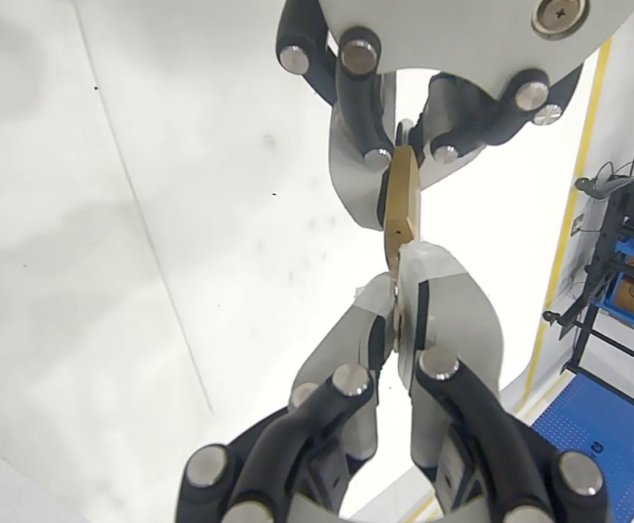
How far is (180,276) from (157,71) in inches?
4.43

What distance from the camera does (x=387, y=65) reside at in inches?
4.07

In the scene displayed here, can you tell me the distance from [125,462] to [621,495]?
3475 mm

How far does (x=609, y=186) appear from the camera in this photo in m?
1.848

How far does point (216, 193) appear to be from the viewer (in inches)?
9.17

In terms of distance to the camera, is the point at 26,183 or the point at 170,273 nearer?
the point at 26,183

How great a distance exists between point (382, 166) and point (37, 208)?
16.9 centimetres

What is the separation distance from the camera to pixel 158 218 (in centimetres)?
22.4

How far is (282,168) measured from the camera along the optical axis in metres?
0.246

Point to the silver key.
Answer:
(399, 318)

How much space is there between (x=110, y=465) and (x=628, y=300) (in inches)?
133.93

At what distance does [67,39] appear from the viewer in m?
0.173

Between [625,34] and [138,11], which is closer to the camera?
[138,11]

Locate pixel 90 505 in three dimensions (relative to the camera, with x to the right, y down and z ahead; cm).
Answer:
(-17.0, 18.2, 29.5)

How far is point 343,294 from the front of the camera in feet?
1.056

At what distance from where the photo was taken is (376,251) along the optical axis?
319mm

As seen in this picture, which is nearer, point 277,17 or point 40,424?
point 277,17

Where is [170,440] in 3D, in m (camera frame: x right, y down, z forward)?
(-0.110, 0.135, 0.301)
